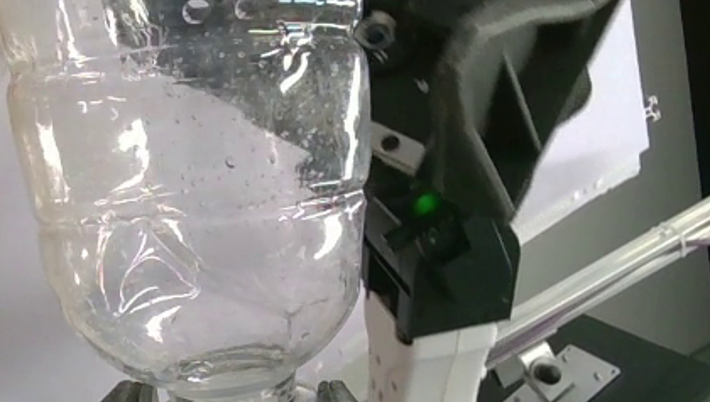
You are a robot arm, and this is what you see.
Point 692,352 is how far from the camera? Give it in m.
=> 3.306 m
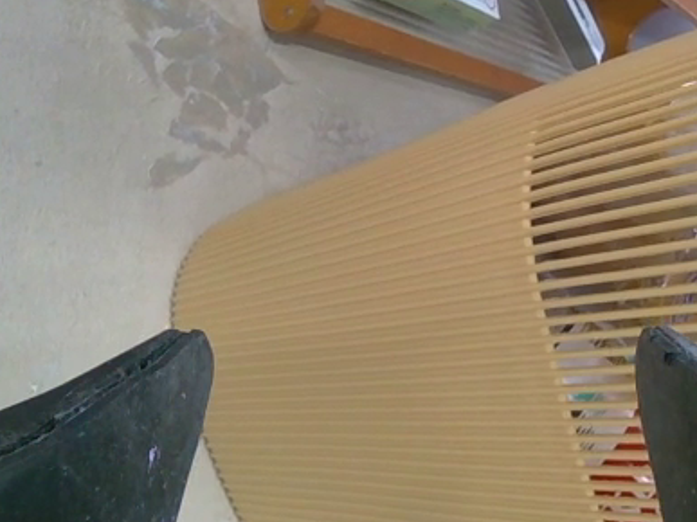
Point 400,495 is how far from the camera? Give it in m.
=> 0.303 m
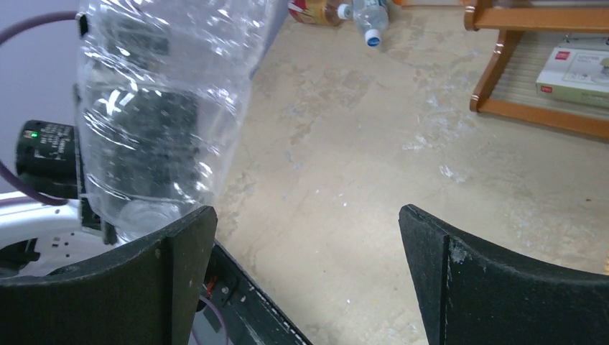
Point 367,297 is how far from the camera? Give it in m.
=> 0.490 m
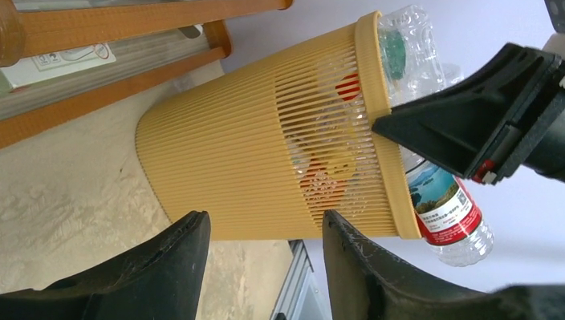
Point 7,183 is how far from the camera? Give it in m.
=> 0.286 m
